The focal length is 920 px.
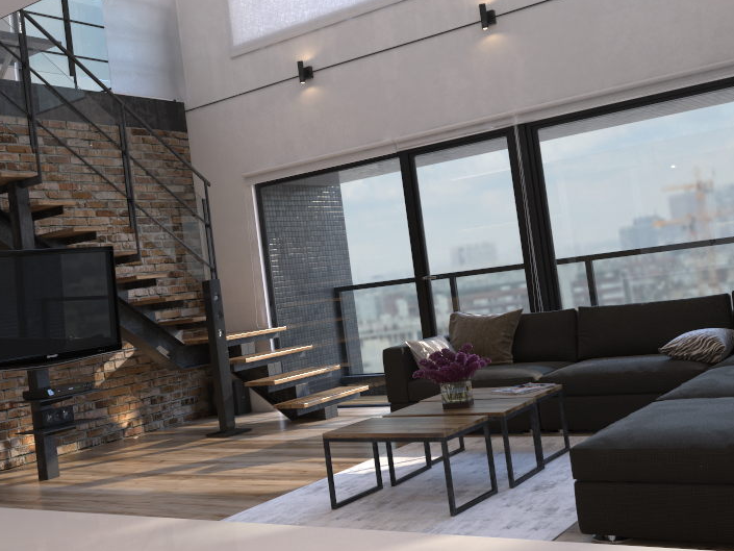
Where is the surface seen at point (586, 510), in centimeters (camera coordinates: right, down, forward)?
(78, 83, 334)

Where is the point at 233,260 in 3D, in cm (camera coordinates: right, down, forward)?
(-123, -13, 843)

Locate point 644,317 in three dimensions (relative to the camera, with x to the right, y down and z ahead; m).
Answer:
(1.74, 0.26, 5.91)

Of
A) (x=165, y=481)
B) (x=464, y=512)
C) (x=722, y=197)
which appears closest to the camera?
(x=464, y=512)

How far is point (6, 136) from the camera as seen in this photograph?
275 inches

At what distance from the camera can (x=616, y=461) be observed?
3259mm

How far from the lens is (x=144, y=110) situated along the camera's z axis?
821 centimetres

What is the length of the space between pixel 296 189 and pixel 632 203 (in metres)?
2.94

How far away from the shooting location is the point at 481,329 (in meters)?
6.34

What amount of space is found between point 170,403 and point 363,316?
75.2 inches

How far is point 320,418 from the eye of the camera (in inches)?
292

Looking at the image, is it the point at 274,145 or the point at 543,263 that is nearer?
the point at 543,263

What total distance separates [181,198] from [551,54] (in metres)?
2.98

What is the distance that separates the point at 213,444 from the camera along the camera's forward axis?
6.74 metres

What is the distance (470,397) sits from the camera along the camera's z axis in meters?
4.61

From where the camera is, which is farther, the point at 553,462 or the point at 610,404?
the point at 610,404

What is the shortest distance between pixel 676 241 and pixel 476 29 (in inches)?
84.5

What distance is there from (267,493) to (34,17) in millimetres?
4722

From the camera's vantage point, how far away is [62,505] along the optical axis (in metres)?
5.14

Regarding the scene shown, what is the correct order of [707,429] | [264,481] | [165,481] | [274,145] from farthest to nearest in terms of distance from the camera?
[274,145], [165,481], [264,481], [707,429]

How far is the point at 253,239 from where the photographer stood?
828cm

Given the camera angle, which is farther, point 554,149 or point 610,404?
point 554,149

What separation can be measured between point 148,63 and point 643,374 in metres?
5.26
